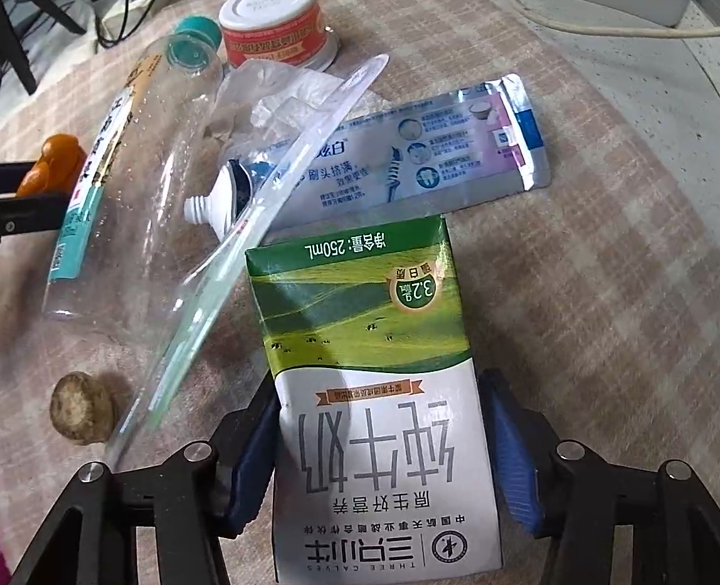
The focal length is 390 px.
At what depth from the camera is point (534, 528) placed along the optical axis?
0.199 feet

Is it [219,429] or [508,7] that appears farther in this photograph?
[508,7]

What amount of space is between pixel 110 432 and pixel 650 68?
42.4 centimetres

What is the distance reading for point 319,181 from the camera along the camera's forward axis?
0.16 meters

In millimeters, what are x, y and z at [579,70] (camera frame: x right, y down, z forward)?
(148, -152, 201)

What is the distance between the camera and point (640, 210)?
159 mm

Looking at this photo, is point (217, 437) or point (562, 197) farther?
point (562, 197)

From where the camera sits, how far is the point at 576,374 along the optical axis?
0.461 ft

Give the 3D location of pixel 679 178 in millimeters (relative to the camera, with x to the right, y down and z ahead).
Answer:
(201, -71, 174)

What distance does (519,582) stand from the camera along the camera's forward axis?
0.11m

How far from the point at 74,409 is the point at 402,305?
0.14 m

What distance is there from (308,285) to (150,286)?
0.10m

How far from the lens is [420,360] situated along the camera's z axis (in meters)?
0.10

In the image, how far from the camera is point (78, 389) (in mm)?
130

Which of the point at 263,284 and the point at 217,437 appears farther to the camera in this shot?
the point at 263,284

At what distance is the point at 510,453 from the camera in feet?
0.27

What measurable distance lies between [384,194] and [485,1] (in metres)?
0.19

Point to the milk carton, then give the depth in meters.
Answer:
[366,362], 0.103 meters
